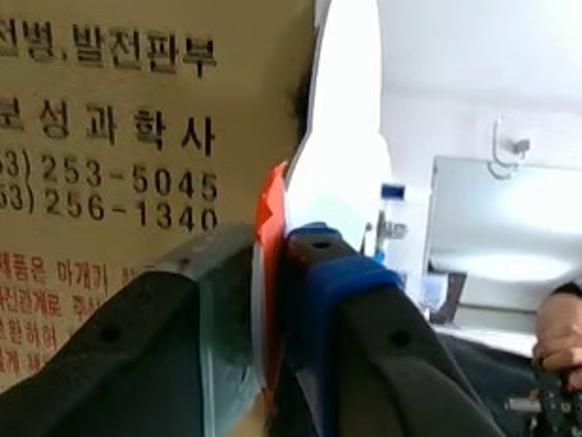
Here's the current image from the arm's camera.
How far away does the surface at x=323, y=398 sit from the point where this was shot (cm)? That's 10.0 cm.
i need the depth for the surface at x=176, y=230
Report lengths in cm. 16.4 cm or so.
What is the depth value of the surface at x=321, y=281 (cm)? That's 9.7 cm.
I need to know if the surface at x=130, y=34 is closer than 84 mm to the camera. Nope
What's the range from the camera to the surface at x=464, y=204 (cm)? Approximately 288.8 cm.
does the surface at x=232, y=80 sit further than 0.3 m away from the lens Nope
